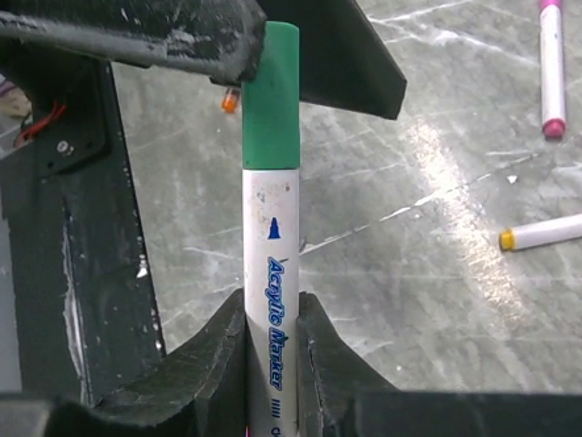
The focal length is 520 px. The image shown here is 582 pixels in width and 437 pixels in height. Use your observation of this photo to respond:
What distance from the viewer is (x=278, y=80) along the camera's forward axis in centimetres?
10.8

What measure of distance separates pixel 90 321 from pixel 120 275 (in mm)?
40

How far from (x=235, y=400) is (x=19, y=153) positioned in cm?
45.0

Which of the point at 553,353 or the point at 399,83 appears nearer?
the point at 399,83

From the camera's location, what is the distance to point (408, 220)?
33.3 cm

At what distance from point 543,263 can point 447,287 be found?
0.056 meters

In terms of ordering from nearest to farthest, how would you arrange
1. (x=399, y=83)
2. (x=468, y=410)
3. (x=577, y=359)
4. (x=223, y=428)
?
(x=468, y=410) → (x=223, y=428) → (x=399, y=83) → (x=577, y=359)

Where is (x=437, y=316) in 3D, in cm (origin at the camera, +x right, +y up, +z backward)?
(8.7, -5.9, -30.6)

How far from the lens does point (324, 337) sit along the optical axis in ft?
0.348

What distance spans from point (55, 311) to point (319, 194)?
0.723 ft

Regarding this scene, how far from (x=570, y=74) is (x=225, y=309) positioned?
30.8cm

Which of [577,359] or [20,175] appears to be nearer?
[577,359]

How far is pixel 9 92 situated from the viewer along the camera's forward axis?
19.55 inches

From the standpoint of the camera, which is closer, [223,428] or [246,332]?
[223,428]

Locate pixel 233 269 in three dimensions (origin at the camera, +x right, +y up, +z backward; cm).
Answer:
(-4.0, -3.6, -36.2)

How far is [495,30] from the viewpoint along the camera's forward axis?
36.3cm

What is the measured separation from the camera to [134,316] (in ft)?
1.220

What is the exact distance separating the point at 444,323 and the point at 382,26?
0.744ft

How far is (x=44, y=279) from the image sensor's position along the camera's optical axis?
408 millimetres

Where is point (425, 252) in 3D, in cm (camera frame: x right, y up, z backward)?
(8.4, -2.1, -32.2)

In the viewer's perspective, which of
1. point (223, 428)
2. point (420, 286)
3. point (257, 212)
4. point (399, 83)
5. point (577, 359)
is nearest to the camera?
point (223, 428)

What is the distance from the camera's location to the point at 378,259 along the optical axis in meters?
0.330

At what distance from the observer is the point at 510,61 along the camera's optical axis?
1.151ft
